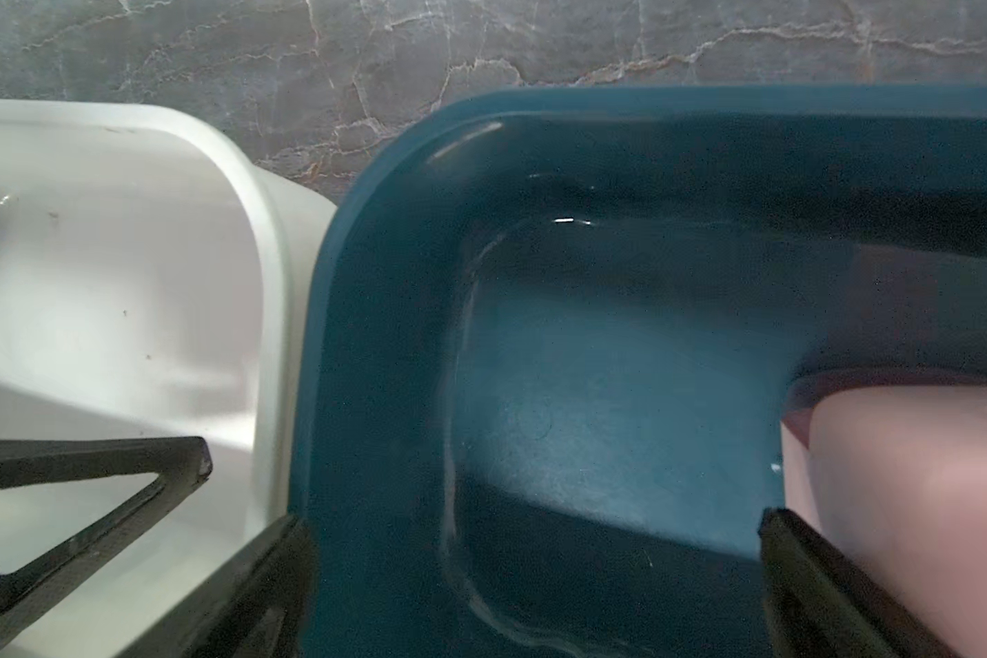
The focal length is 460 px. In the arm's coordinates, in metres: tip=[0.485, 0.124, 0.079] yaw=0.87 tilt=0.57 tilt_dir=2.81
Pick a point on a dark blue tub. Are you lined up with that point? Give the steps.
Dark blue tub: pixel (593, 265)
Spot straight below the gripper: (577, 460)
Offset right in the picture: about 0.007 m
Offset up in the picture: about 0.062 m
Picture right, in the arm's axes = (cos(yaw), sin(yaw)) = (cos(0.87), sin(0.87)) = (0.645, 0.764)
Picture up, in the arm's axes = (-sin(yaw), cos(yaw)) = (-0.764, 0.645)
Move = offset right * picture right + offset up * picture up = 0.007 * (0.645, 0.764) + 0.062 * (-0.764, 0.645) = (-0.043, 0.045) m
Goal = tip + move = (0.485, 0.124) + (-0.043, 0.045) = (0.442, 0.169) m
Length of the move = sqrt((-0.043)^2 + 0.045^2) = 0.062 m
Lined up (within 0.02 m)? 0.062 >= 0.02, so no
